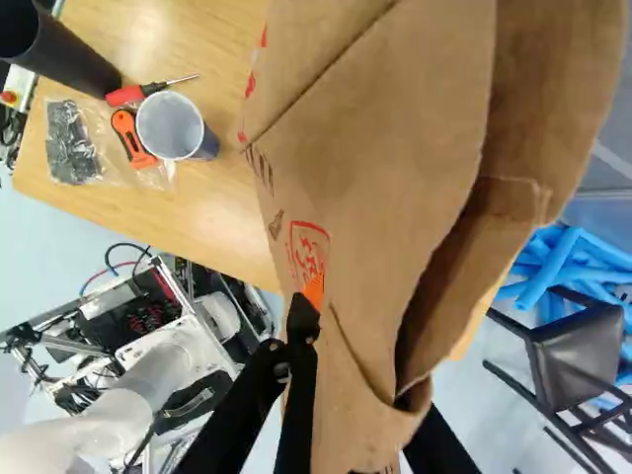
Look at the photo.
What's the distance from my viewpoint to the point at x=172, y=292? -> That's 706mm.
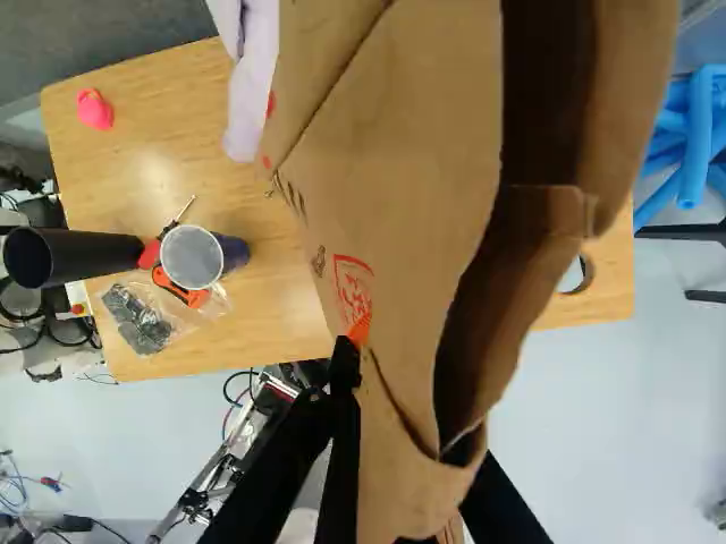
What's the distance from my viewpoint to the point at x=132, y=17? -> That's 430mm.
